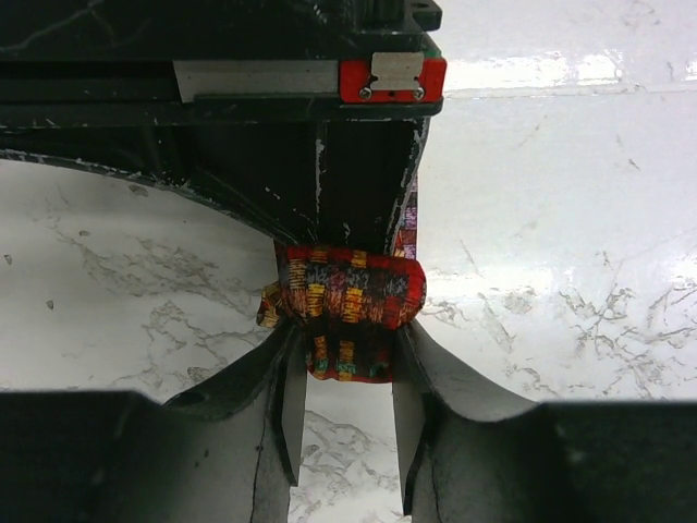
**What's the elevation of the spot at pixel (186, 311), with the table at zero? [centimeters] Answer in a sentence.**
The spot at pixel (186, 311) is 0.0cm above the table.

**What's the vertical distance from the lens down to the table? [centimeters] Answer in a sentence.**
The lens's height over the table is 16.6cm.

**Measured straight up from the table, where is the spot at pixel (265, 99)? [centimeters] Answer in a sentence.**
Relative to the table, the height of the spot at pixel (265, 99) is 7.9cm.

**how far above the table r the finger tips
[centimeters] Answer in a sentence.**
The tool tip's height over the table is 2.3cm.

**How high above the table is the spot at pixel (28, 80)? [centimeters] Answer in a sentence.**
Relative to the table, the height of the spot at pixel (28, 80) is 8.4cm.

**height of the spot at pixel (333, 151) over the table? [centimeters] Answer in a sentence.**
Measured up from the table, the spot at pixel (333, 151) is at 5.7cm.

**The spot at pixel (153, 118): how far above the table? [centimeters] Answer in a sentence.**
Relative to the table, the height of the spot at pixel (153, 118) is 7.8cm.

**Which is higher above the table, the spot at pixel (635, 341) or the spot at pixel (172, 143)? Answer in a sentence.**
Of the spot at pixel (635, 341) and the spot at pixel (172, 143), the spot at pixel (172, 143) is higher.

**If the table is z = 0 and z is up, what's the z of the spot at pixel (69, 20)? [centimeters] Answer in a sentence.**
The spot at pixel (69, 20) is 9.3cm above the table.

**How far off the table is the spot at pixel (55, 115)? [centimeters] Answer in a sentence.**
The spot at pixel (55, 115) is 8.0cm above the table.

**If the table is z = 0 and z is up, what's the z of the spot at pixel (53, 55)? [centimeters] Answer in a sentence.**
Measured up from the table, the spot at pixel (53, 55) is at 9.1cm.

